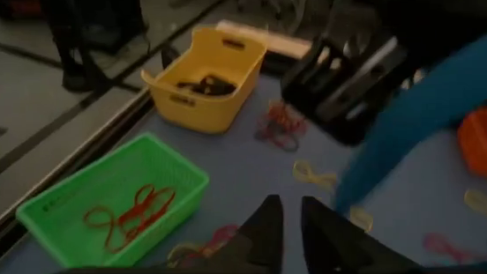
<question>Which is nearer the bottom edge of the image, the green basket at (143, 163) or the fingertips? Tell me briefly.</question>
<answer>The fingertips are nearer the bottom of the image than the green basket at (143, 163).</answer>
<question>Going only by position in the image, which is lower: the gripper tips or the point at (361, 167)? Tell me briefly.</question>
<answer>In the image, the gripper tips appear lower than the point at (361, 167).</answer>
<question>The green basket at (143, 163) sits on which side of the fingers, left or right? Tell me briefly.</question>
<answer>The green basket lies to the gripper's left.</answer>
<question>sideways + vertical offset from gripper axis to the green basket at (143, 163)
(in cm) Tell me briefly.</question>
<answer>Shift 17.0 cm left and 7.2 cm down.</answer>
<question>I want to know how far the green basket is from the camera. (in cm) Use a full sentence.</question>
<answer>In camera coordinates, the green basket has a depth of 36.6 cm.</answer>
